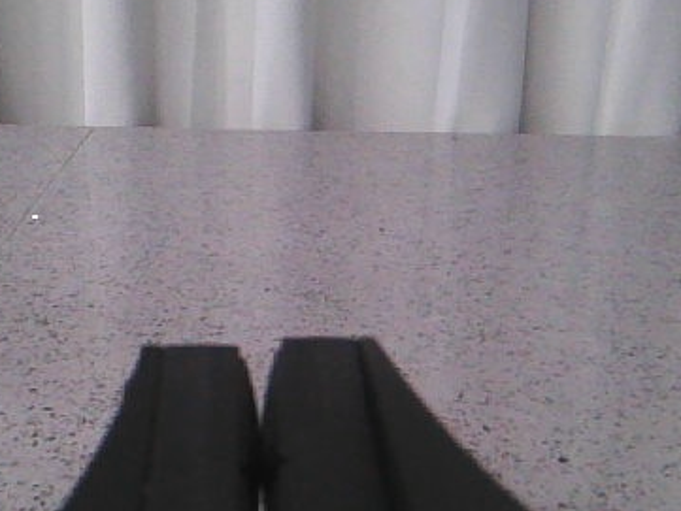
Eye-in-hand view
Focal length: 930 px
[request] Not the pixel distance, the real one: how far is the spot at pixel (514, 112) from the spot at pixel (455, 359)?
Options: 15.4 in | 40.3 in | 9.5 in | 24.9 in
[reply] 15.4 in
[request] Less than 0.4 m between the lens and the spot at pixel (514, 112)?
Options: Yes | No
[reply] No
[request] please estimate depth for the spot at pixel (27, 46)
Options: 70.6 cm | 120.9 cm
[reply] 70.6 cm
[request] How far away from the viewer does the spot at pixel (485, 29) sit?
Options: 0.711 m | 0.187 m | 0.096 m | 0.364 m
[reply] 0.711 m
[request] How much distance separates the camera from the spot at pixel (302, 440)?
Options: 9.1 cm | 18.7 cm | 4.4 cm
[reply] 9.1 cm
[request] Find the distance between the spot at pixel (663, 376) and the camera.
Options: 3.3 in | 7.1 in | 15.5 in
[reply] 15.5 in
